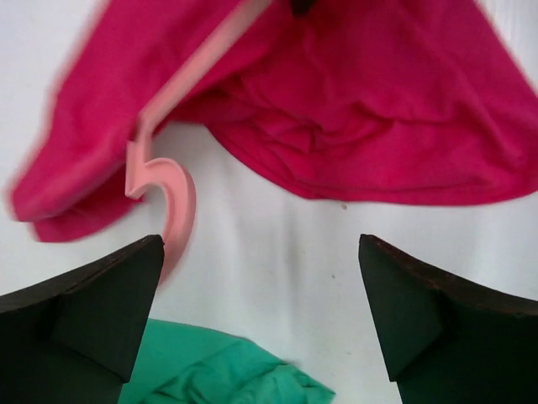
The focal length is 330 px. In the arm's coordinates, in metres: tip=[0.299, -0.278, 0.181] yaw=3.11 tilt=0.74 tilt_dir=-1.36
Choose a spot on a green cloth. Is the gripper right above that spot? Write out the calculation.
Green cloth: pixel (187, 364)
Spot straight below the gripper: (303, 193)
Offset right in the picture ≈ -0.123 m
Offset up in the picture ≈ -0.191 m
Picture right, in the arm's axes = (cos(yaw), sin(yaw)) = (cos(3.11), sin(3.11)) = (-1.000, 0.032)
Picture up, in the arm's axes = (-sin(yaw), cos(yaw)) = (-0.032, -1.000)
Move = offset right × picture right + offset up × picture up = -0.123 × (-1.000, 0.032) + (-0.191) × (-0.032, -1.000) = (0.129, 0.187) m
New position = tip + move = (0.299, -0.278) + (0.129, 0.187) = (0.428, -0.091) m
Length of the move = √(0.129² + 0.187²) = 0.227 m
Lined up (within 0.02 m)? 0.227 ≥ 0.02, so no
